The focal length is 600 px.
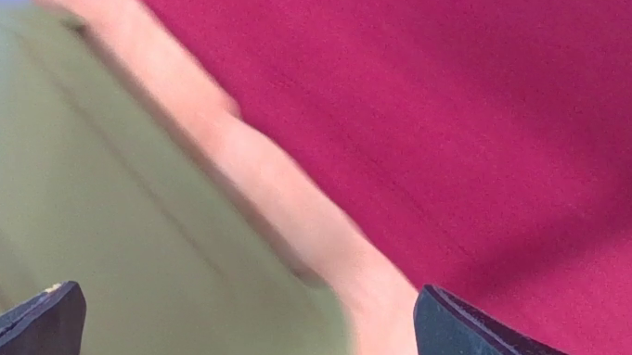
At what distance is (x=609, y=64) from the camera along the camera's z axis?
20.7 cm

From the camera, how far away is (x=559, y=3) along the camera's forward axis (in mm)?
211

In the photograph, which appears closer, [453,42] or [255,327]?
[453,42]

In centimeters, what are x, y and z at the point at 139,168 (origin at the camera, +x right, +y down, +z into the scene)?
(-9.1, -0.5, 30.3)

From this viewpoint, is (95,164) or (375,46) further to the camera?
(95,164)

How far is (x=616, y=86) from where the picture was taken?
20.8 centimetres

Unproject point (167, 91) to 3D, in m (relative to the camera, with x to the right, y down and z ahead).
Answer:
(-0.088, -0.050, 0.350)

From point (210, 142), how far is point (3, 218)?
0.129 metres

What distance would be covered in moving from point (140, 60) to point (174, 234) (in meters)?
0.129

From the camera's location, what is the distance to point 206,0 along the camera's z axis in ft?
1.009

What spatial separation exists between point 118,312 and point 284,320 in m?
0.084

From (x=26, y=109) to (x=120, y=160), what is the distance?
5.4cm

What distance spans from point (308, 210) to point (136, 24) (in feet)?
0.499

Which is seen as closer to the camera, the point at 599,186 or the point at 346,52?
the point at 599,186

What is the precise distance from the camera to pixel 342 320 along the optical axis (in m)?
0.314

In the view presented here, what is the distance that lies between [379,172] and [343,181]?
0.019 m

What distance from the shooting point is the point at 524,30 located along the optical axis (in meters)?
0.220

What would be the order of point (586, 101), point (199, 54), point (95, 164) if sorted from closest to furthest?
1. point (586, 101)
2. point (95, 164)
3. point (199, 54)

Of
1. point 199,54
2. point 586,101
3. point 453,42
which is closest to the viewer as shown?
point 586,101

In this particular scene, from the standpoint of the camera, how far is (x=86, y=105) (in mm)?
321

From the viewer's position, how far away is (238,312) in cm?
26.8

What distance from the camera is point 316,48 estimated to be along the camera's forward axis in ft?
0.902

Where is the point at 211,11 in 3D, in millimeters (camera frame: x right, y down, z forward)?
(-54, -83, 308)
